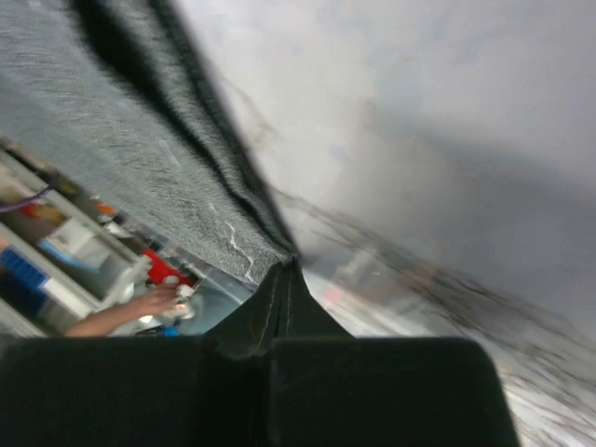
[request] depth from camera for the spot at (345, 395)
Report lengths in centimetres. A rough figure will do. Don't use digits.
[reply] Three centimetres.
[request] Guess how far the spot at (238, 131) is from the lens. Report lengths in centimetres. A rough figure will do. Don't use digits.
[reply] Eight centimetres.
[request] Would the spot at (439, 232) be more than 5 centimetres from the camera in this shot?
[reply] Yes.
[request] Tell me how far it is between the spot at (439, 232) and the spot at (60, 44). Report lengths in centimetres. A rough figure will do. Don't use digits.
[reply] Ten centimetres.
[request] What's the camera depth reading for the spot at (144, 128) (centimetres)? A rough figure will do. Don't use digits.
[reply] Ten centimetres.
